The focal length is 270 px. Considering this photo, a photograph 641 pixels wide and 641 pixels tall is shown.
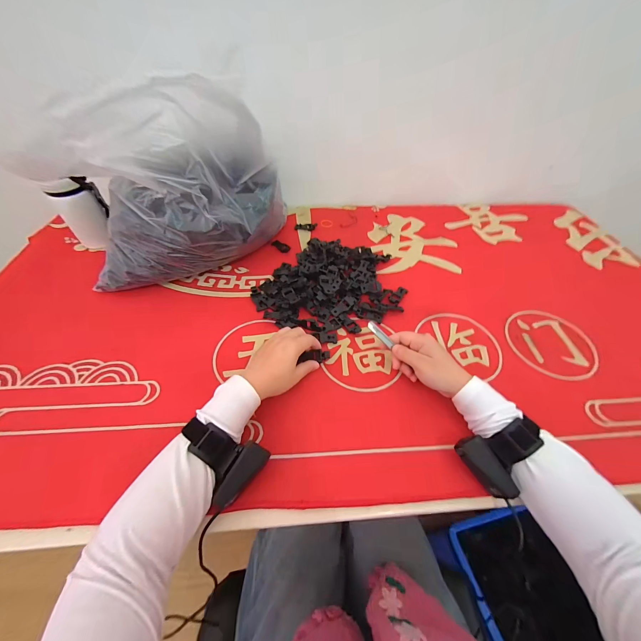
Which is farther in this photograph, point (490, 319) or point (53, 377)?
point (490, 319)

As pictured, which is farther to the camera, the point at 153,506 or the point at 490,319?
the point at 490,319

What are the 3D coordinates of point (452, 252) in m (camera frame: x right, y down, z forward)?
(0.308, -0.158, 0.635)

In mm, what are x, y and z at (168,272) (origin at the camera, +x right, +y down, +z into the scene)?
(-282, -90, 507)

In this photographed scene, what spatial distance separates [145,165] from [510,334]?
0.636m

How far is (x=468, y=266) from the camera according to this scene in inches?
23.74

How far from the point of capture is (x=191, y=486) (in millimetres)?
278

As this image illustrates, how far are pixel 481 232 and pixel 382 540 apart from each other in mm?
718

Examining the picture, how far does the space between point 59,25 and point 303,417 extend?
1424mm

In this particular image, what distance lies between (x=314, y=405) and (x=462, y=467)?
0.657ft

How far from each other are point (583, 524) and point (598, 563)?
0.095 feet

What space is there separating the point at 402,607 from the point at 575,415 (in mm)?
367

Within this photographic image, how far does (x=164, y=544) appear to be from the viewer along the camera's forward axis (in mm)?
254

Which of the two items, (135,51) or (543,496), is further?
(135,51)

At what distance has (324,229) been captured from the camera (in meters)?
0.673

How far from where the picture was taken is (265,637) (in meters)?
0.371

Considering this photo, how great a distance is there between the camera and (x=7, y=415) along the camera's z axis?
0.372m

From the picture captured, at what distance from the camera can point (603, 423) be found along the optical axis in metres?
0.392

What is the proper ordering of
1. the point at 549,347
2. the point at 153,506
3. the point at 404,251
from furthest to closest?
the point at 404,251 → the point at 549,347 → the point at 153,506

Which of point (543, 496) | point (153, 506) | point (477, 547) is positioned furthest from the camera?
point (477, 547)

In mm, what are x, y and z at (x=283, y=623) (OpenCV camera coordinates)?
(-52, 424, 382)

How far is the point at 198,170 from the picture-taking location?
0.401 m

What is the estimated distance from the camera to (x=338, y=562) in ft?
1.462
